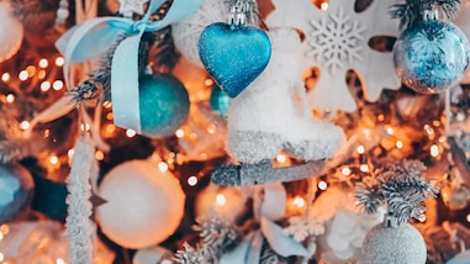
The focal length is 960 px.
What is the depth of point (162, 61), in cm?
95.5
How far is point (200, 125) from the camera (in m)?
0.97
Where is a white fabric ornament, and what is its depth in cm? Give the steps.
Location: (279, 112)
Opposite edges: (278, 30), (279, 152)
Size in pixels = √((279 − 278)² + (152 − 30)²) = 122 px
Real size ≈ 11.0 cm
Depth = focal length × real size / size in pixels = 960 × 11.0 / 122 = 86.6 cm
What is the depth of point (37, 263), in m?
1.04
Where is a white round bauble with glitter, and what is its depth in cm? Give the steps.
Location: (140, 204)
Opposite edges: (116, 243), (160, 170)
Size in pixels = √((160 − 116)² + (243 − 170)²) = 85 px
Real size ≈ 8.4 cm
Depth = focal length × real size / size in pixels = 960 × 8.4 / 85 = 94.9 cm
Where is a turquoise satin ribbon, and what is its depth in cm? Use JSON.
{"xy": [128, 47], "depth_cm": 85.1}
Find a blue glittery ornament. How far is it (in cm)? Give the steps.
Location: (431, 56)
Opposite edges: (397, 73), (466, 38)
Size in pixels = √((466 − 397)² + (73 − 38)²) = 77 px
Real size ≈ 6.8 cm
Depth = focal length × real size / size in pixels = 960 × 6.8 / 77 = 84.8 cm
